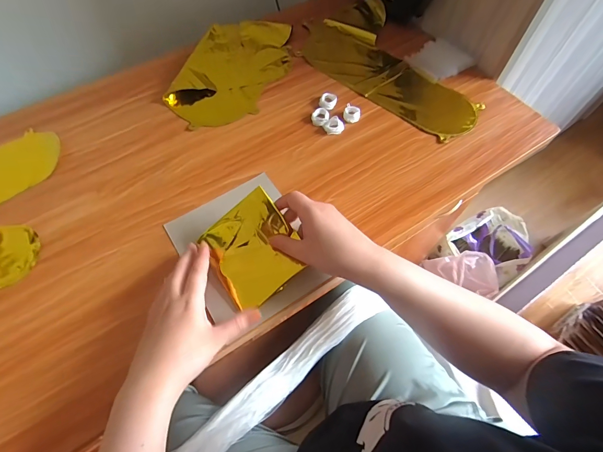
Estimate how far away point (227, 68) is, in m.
0.591
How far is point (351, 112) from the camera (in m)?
0.532
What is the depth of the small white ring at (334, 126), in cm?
52.7
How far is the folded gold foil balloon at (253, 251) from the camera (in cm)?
41.1
